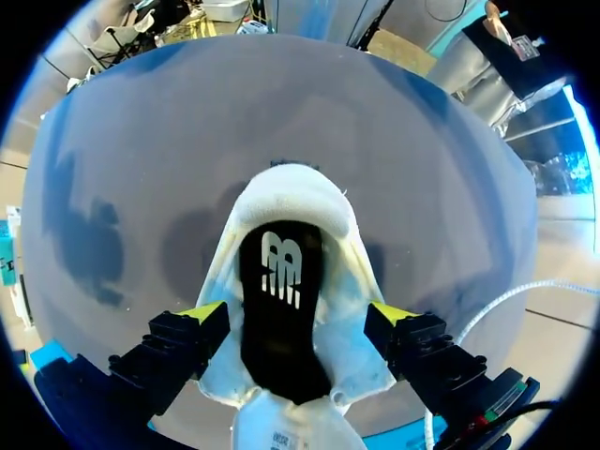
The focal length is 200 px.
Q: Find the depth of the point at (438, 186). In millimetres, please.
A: Its depth is about 200 millimetres.
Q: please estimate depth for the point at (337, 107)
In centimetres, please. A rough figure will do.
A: It's 19 centimetres away.
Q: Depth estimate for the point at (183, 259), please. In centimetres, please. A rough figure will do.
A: 17 centimetres from the camera.
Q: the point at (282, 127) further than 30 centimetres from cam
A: No
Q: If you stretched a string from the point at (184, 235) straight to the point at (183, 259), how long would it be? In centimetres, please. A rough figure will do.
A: I'd say 2 centimetres.
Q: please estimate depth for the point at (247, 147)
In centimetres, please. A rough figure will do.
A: Approximately 18 centimetres.
